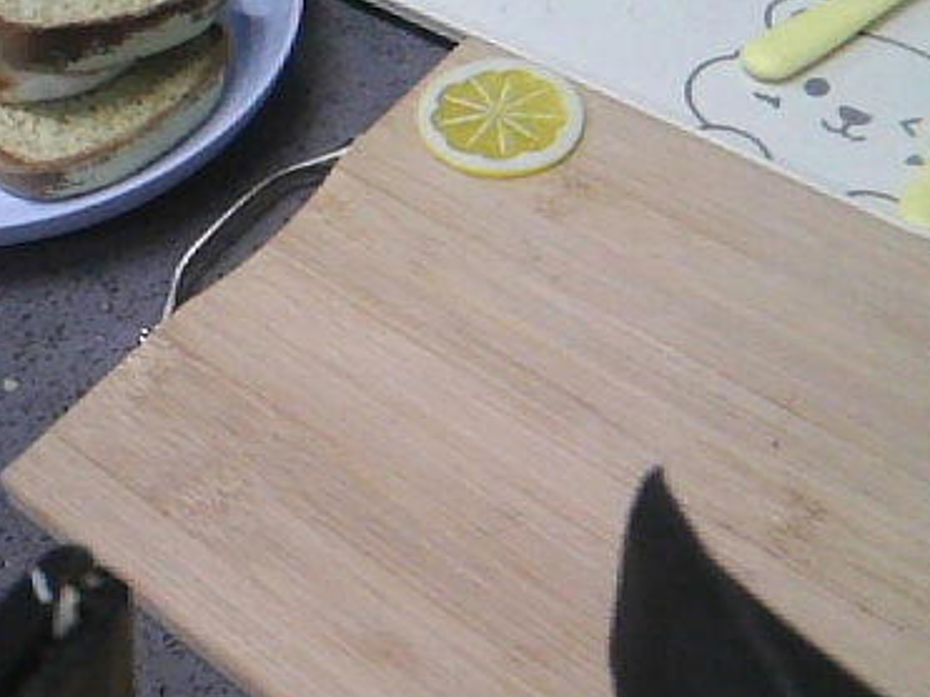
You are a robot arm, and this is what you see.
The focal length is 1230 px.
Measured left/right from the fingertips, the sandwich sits 10.3 centimetres to the left.
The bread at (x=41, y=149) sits 33.9 centimetres from the gripper's fingertips.
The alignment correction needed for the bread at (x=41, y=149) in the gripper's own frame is 10.8 centimetres to the left and 3.4 centimetres down.
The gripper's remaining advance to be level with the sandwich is 30.8 centimetres.
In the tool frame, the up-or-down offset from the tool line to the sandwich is 0.9 centimetres up.
